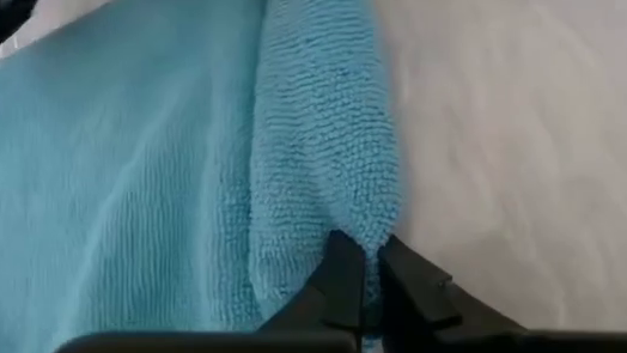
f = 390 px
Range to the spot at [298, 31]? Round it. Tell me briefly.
Seen from the camera, the spot at [298, 31] lies at a depth of 12 cm.
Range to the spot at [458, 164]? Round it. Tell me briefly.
Seen from the camera, the spot at [458, 164] lies at a depth of 10 cm.
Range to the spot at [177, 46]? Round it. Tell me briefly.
Seen from the camera, the spot at [177, 46] lies at a depth of 15 cm.
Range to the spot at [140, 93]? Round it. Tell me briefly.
Seen from the camera, the spot at [140, 93] lies at a depth of 15 cm.
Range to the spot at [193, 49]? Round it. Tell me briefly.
Seen from the camera, the spot at [193, 49] lies at a depth of 14 cm.
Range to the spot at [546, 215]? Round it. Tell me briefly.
Seen from the camera, the spot at [546, 215] lies at a depth of 9 cm.
